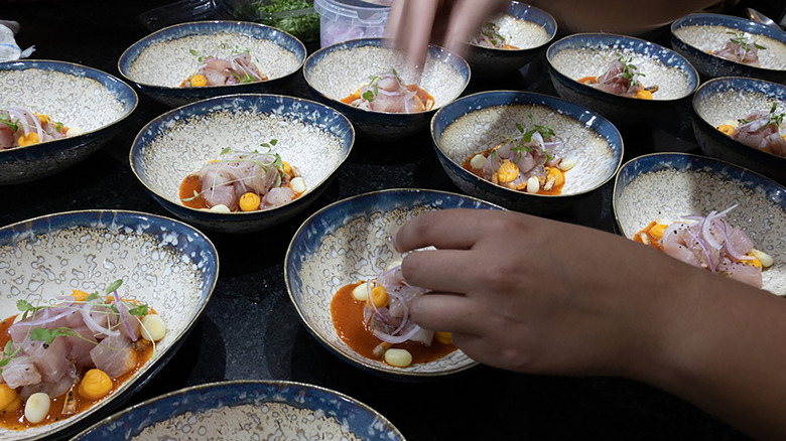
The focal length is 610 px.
The z-distance from the camera to the ceramic bowl near column 240, row 131 is 0.531 meters.
Of the ceviche near column 708, row 246 and pixel column 646, row 5, the one sitting further away is pixel column 646, row 5.
Pixel column 100, row 83 lies at roughly 0.542 meters from the camera.
From the viewpoint of this photo, pixel column 88, row 365 is 0.357 meters away.
The depth of pixel column 280, row 47 is 0.652 meters.
The distance separating the ceviche near column 708, row 246 and the ceramic bowl near column 240, row 131 is roughly 0.393 meters.
